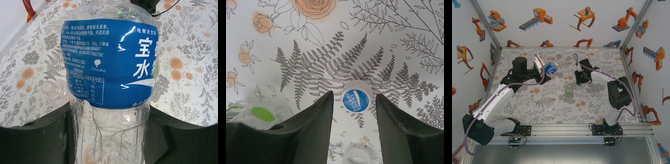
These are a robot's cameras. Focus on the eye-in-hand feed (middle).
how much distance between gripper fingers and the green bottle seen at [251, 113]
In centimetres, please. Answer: It measures 9.6 cm.
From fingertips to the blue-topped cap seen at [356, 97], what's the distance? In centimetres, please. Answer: Close to 0.3 cm.
